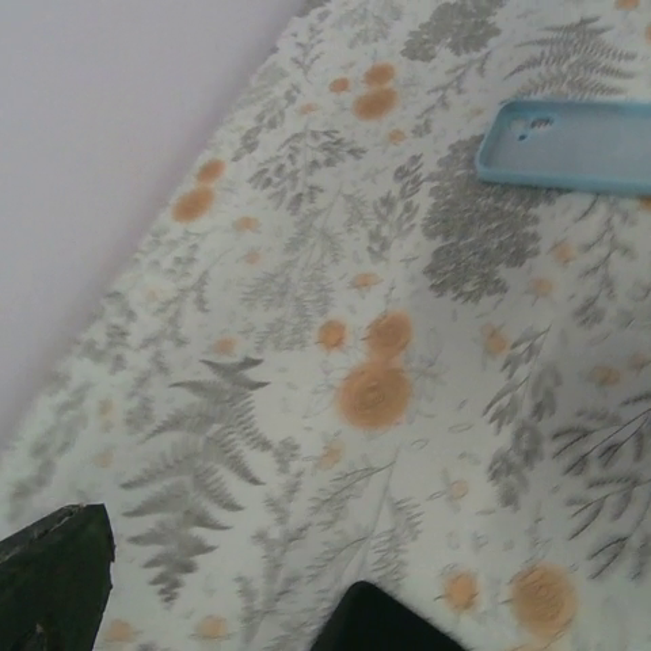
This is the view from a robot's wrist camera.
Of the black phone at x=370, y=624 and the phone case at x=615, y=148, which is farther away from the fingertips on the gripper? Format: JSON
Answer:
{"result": "phone case"}
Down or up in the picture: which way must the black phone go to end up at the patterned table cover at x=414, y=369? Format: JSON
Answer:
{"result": "up"}
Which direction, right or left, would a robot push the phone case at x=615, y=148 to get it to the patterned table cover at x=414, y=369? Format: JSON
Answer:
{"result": "left"}
